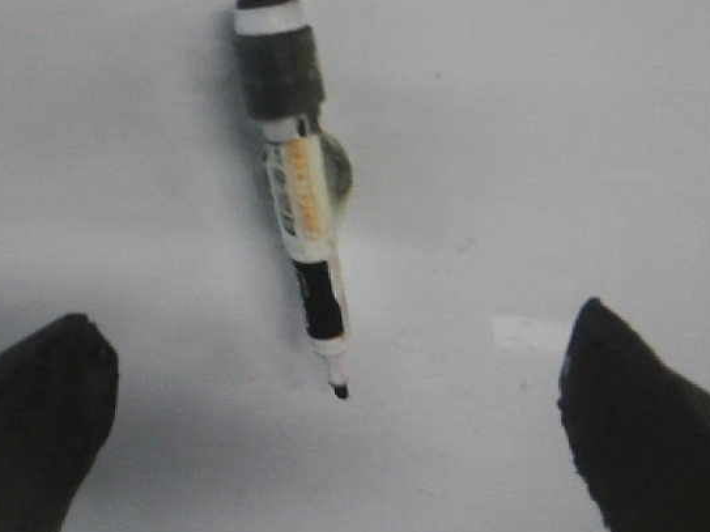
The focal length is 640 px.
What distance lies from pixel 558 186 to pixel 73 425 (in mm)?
185

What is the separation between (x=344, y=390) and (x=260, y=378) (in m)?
0.047

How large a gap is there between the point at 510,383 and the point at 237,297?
0.119 meters

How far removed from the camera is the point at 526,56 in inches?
8.12

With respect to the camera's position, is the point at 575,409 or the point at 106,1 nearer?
the point at 575,409

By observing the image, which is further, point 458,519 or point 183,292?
point 458,519

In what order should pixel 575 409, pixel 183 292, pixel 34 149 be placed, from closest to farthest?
pixel 575 409 < pixel 34 149 < pixel 183 292

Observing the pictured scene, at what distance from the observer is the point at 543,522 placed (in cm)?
31.5

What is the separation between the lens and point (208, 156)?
0.738ft

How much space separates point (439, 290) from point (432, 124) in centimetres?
6.8

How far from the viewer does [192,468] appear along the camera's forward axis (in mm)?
301

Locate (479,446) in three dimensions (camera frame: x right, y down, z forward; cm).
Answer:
(5.5, 7.9, 29.2)

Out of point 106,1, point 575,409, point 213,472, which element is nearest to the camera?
point 575,409

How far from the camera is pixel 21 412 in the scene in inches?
3.06

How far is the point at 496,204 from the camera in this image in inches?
9.17

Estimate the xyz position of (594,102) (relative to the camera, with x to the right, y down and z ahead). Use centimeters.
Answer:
(8.0, -5.5, 21.3)

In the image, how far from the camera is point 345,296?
254 millimetres

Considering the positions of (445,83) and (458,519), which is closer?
(445,83)

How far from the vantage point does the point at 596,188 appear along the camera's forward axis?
0.229 meters

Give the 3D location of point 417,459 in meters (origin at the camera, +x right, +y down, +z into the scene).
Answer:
(0.028, 0.086, 0.297)

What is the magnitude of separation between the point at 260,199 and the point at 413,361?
9.4cm

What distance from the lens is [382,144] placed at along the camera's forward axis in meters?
0.222

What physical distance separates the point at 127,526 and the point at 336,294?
18.3cm
